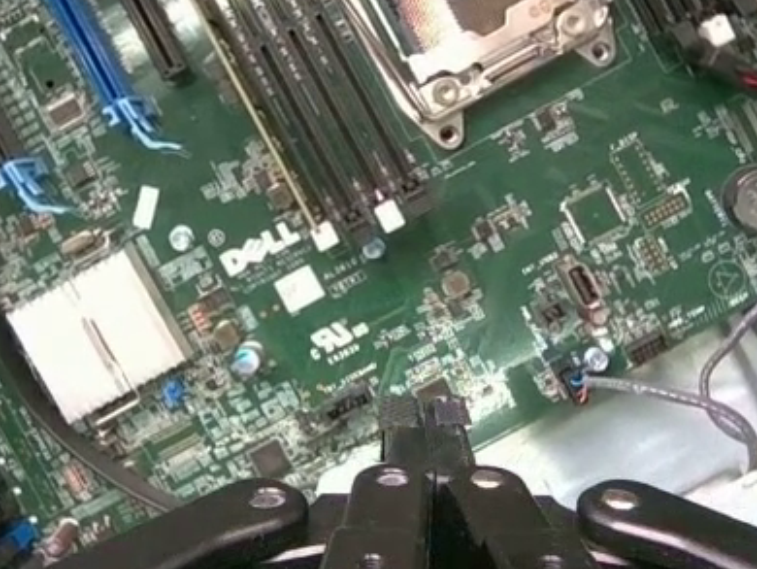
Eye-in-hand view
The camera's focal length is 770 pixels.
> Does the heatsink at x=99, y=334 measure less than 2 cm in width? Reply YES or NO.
NO
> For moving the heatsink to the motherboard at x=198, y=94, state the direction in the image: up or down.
Up
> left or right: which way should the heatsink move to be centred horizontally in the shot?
Right
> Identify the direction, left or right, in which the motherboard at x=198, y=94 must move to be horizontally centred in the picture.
Right
